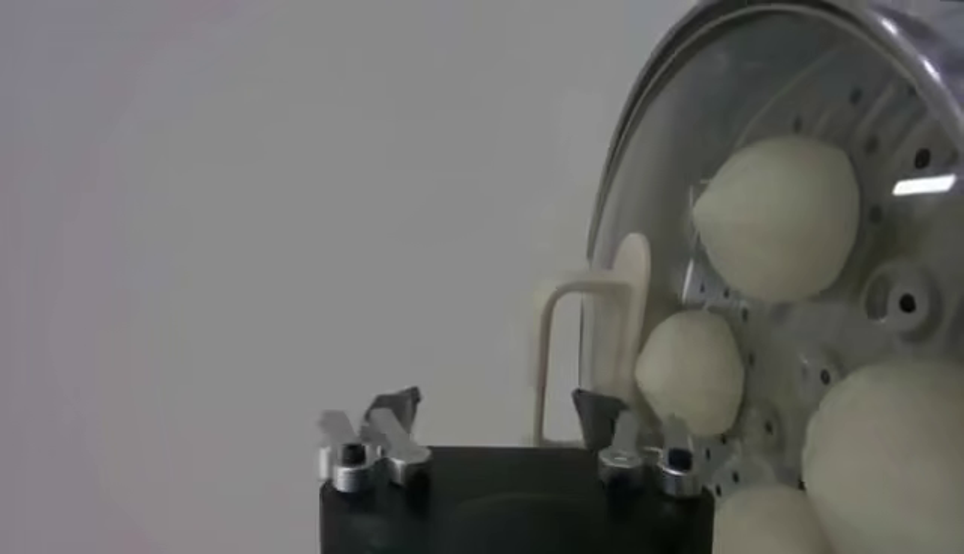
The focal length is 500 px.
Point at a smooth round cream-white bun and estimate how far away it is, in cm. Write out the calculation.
Pixel: (777, 205)
Edges: (751, 145), (815, 293)
Size in pixels = sqrt((815 - 751)^2 + (293 - 145)^2) = 161 px
Real size: about 7.5 cm
Depth = focal length * real size / size in pixels = 500 * 7.5 / 161 = 23.3 cm
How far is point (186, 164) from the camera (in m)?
0.46
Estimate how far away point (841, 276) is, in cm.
21.7
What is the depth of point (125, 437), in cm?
50.0
